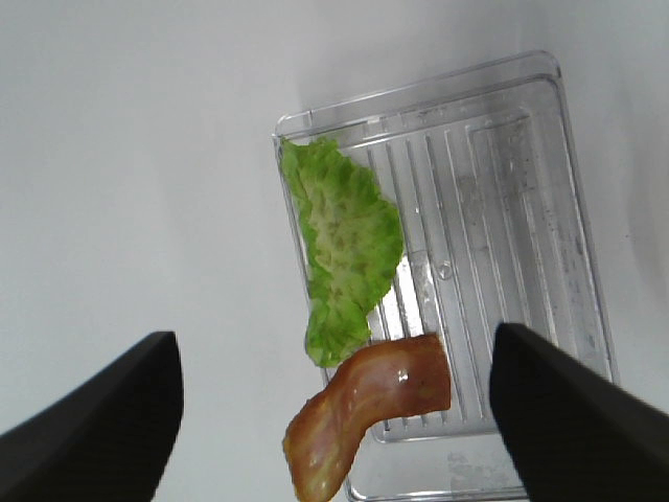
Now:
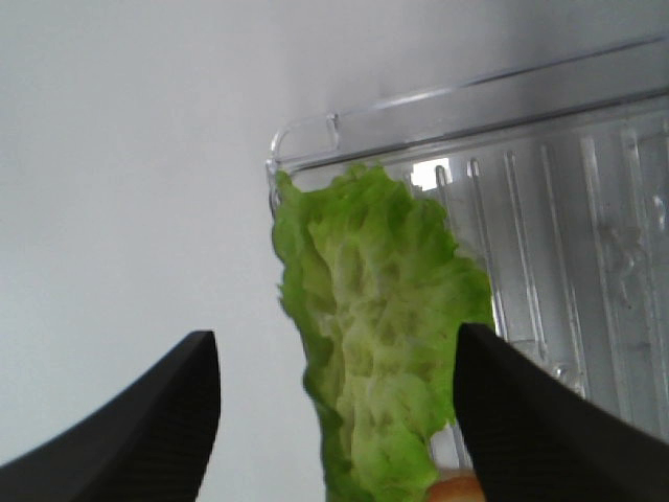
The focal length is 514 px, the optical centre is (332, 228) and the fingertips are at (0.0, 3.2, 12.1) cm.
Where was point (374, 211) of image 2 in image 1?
[331, 172]
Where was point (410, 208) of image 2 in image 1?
[352, 171]
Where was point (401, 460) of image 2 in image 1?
[348, 319]
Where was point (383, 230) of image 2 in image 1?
[336, 184]
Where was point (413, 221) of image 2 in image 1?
[354, 179]
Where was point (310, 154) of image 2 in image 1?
[297, 131]
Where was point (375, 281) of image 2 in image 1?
[332, 212]
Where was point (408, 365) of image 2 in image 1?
[351, 263]
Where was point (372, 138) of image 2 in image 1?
[331, 122]
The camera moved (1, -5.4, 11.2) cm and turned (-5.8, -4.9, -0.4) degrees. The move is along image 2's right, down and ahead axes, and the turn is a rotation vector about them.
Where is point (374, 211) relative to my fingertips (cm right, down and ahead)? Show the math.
Match in image 1: (331, 172)
Lens distortion: small
Corrected for the turn = (331, 172) rotated by (5.8, 4.9, 0.4) degrees = (376, 118)
Parallax in y = 118 − 211 = -93 px
Pixels from centre = 118 − 228 = -110 px
Depth = (focal length × move down − pixels from centre × move ahead) ÷ parallax = (514 × (-5.4) − (-110) × 11.2) ÷ (-93) = (-2775.6 − (-1232)) ÷ (-93) = -1543.6 ÷ (-93) = 16.6 cm
Right of the camera = (x − centre x) × depth ÷ focal length = (374 − 332) × 16.6 ÷ 514 = 1.4 cm
Down from the camera = (y − centre y) × depth ÷ focal length = (211 − 228) × 16.6 ÷ 514 = -0.5 cm
From the fingertips = (right, down, depth) − fingertips = (1.4, -0.5, 16.6) − (0.0, 3.2, 12.1) = (1.4, -3.7, 4.5) cm
Between the fingers? no
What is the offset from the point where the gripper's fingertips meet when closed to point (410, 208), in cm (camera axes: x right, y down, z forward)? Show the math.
Match in image 1: (352, 171)
Lens distortion: small
Corrected for the turn = (352, 171) rotated by (5.8, 4.9, 0.4) degrees = (398, 117)
Parallax in y = 117 − 208 = -91 px
Pixels from centre = 117 − 228 = -111 px
Depth = (focal length × move down − pixels from centre × move ahead) ÷ parallax = (514 × (-5.4) − (-111) × 11.2) ÷ (-91) = (-2775.6 − (-1243.2)) ÷ (-91) = -1532.4 ÷ (-91) = 16.8 cm
Right of the camera = (x − centre x) × depth ÷ focal length = (410 − 332) × 16.8 ÷ 514 = 2.5 cm
Down from the camera = (y − centre y) × depth ÷ focal length = (208 − 228) × 16.8 ÷ 514 = -0.7 cm
From the fingertips = (right, down, depth) − fingertips = (2.5, -0.7, 16.8) − (0.0, 3.2, 12.1) = (2.5, -3.9, 4.7) cm
Between the fingers? no
